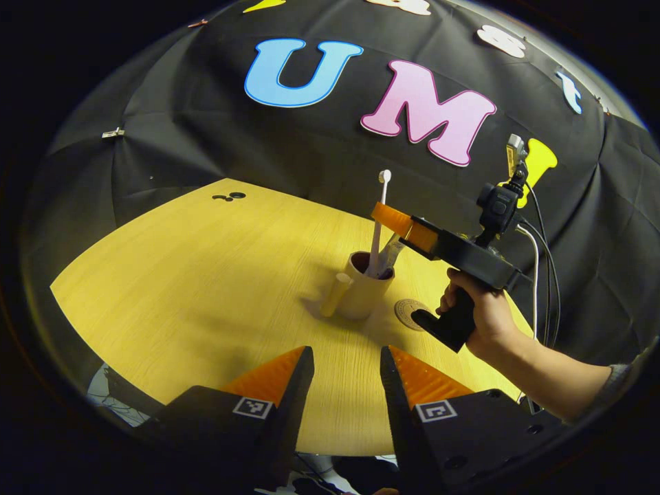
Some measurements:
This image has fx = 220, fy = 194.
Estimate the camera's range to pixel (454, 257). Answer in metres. about 0.193 metres
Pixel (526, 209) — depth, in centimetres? about 54.5 centimetres
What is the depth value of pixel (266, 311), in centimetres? about 31.6 centimetres
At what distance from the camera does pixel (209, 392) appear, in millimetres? about 71 millimetres
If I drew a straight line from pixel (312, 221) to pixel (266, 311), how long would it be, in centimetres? about 36.3 centimetres
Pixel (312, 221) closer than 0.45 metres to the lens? no
